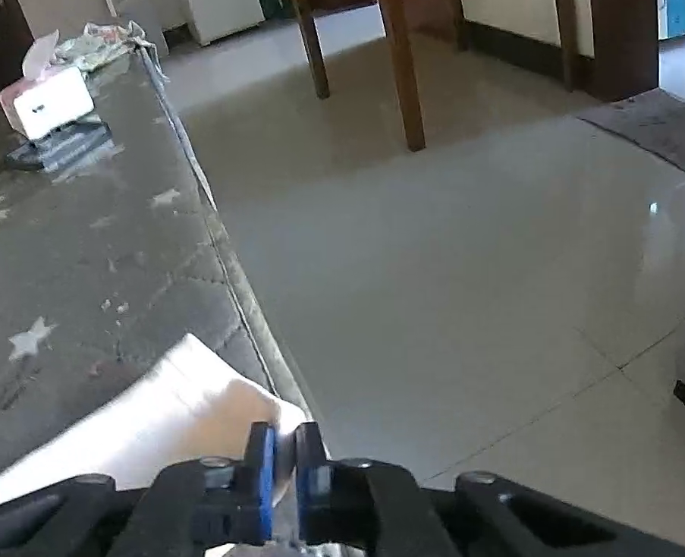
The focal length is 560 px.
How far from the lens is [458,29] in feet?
7.95

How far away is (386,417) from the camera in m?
1.00

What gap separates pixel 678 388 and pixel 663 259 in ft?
1.32

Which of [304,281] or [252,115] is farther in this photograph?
[252,115]

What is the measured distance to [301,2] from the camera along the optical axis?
2.08 m

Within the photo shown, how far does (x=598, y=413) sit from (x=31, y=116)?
97.0cm

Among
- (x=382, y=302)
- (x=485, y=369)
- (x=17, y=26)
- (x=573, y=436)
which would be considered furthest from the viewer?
(x=17, y=26)

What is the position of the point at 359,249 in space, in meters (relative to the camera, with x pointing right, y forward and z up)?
(0.043, 1.431, 0.074)

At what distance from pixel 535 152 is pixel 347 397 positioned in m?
1.03

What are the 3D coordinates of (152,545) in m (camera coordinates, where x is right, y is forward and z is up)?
(-0.024, 0.064, -0.035)

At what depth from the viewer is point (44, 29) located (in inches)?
139.06

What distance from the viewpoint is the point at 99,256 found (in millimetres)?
306

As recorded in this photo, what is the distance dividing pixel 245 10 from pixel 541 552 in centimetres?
414.9

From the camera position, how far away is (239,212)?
169.8 centimetres

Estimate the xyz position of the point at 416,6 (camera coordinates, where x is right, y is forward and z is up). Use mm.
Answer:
(404, 2647, 1392)

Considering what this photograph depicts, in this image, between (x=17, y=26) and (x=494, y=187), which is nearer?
(x=494, y=187)

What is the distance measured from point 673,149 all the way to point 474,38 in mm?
1193

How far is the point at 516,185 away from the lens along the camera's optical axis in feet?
4.99

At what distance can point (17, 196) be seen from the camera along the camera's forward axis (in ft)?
1.41

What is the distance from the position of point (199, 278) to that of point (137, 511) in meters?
0.20

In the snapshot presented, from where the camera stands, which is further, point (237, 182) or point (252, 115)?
point (252, 115)

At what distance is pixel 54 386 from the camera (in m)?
0.23

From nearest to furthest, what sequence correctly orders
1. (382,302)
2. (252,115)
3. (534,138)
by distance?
(382,302) < (534,138) < (252,115)
